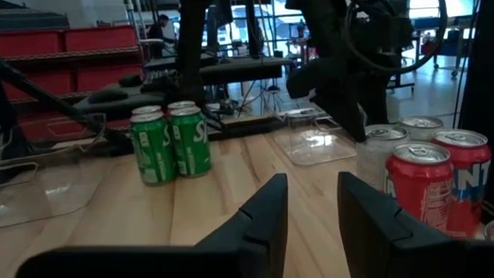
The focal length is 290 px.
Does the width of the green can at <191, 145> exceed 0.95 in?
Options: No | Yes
Yes
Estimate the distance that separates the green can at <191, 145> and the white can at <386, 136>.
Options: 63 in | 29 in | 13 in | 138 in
13 in
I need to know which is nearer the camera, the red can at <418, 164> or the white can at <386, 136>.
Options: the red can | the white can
the red can
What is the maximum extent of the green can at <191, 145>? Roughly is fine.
5 in
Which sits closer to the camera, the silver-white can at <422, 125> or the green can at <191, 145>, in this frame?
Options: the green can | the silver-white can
the silver-white can
